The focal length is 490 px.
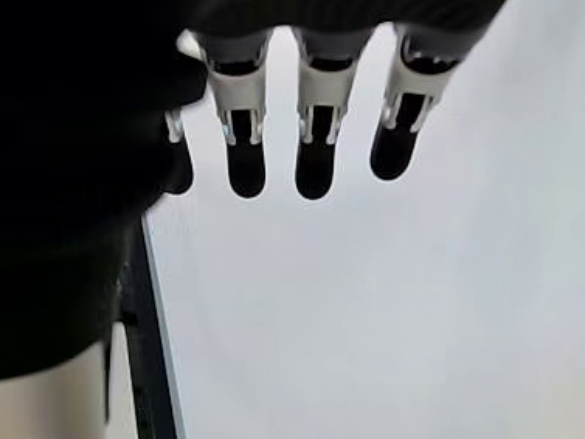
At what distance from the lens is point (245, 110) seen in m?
0.163

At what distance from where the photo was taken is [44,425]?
74 millimetres

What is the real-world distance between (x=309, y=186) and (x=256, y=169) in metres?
0.022

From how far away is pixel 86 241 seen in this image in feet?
0.191

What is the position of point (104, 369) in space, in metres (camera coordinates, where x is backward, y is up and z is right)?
(-0.083, -0.027, -0.034)

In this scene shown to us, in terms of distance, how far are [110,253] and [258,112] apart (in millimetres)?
112

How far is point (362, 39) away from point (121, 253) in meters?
0.047

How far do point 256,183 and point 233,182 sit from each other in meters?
0.014

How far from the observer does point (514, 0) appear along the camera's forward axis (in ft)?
1.070

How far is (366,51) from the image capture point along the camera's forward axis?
1.281 ft

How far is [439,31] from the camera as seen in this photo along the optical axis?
7.5cm

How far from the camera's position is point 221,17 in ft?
0.208

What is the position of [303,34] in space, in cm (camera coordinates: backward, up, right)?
(-11.0, 3.8, 0.2)

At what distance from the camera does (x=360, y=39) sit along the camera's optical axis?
7.7cm

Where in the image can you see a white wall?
[495, 338]
